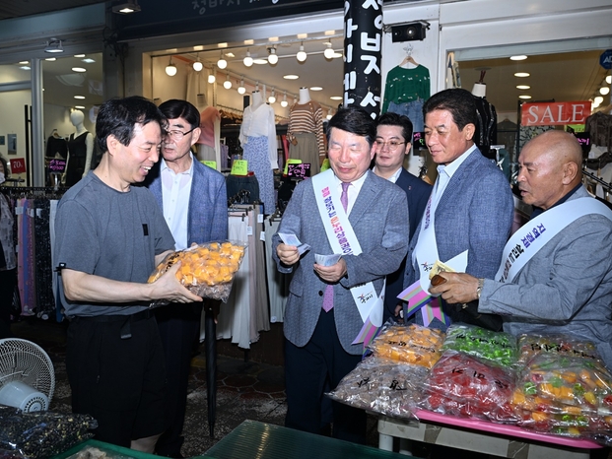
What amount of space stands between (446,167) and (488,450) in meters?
1.37

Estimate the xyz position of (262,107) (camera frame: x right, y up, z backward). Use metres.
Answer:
(-0.52, 1.45, -6.11)

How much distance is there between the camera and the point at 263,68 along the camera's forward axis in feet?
26.3

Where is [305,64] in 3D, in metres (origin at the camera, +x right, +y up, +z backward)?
(-0.02, 2.57, -7.95)

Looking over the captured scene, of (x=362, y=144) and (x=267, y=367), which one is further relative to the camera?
(x=267, y=367)

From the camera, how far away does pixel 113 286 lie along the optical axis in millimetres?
1883

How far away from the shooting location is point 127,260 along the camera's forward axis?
207 cm

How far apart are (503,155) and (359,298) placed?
342 centimetres

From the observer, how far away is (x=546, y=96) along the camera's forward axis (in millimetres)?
6853

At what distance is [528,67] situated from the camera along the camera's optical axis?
6.07 metres

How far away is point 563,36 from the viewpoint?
5.05 m

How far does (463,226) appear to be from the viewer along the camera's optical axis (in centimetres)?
236

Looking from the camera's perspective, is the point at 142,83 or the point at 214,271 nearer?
the point at 214,271

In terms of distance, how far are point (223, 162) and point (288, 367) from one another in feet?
15.3

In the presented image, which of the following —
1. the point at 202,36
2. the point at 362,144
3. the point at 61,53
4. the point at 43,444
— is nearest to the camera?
the point at 43,444

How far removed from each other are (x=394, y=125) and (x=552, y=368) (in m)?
2.07

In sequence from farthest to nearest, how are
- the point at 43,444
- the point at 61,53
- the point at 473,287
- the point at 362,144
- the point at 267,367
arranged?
the point at 61,53 → the point at 267,367 → the point at 362,144 → the point at 473,287 → the point at 43,444

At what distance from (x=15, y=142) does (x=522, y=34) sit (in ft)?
26.4

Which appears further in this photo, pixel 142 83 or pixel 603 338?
pixel 142 83

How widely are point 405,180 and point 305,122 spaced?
328cm

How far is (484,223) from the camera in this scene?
231cm

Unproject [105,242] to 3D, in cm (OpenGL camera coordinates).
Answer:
(-78, -5, -199)

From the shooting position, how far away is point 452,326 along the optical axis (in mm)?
2034
